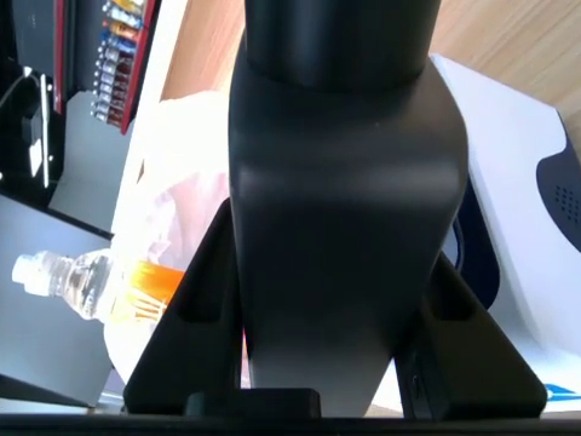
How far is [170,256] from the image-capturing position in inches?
16.82

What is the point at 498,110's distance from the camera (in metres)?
0.141

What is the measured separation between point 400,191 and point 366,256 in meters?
0.014

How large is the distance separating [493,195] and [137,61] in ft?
6.877

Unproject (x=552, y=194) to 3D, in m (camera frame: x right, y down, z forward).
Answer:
(0.085, -0.008, 0.129)

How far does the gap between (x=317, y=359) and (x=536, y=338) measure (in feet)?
0.168

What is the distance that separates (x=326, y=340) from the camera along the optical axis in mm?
87

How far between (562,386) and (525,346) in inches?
1.09

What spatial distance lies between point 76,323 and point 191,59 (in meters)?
0.597

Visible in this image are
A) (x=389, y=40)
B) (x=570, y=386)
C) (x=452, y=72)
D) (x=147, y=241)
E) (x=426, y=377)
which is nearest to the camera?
(x=389, y=40)

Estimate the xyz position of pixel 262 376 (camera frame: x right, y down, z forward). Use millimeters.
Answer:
(-7, 40, 99)

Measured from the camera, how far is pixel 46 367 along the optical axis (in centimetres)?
82.0

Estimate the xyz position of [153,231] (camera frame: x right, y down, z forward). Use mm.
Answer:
(-149, 15, 428)

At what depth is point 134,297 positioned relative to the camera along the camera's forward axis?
363 mm

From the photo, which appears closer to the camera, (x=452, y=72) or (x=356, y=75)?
(x=356, y=75)

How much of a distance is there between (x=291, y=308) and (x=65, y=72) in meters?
2.359

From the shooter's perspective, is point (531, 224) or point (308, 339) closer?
point (308, 339)

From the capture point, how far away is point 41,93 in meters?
4.131

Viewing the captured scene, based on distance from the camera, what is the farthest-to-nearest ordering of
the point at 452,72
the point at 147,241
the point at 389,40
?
the point at 147,241
the point at 452,72
the point at 389,40

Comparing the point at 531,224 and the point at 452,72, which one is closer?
the point at 531,224

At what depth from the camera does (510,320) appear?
9.8 cm

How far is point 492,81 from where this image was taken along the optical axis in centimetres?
15.1

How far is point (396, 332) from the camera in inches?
3.32
